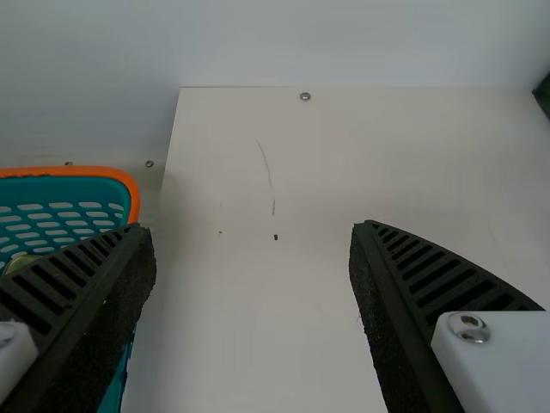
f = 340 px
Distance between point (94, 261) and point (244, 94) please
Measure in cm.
38.8 centimetres.
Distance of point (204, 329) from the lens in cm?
30.3 centimetres.
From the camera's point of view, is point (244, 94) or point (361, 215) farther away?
Point (244, 94).
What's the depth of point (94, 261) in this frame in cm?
9.6 centimetres.
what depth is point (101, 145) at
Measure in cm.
55.1 centimetres.
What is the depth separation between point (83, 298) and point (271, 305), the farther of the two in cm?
23.4 centimetres.
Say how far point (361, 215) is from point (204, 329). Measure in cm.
19.6 centimetres.
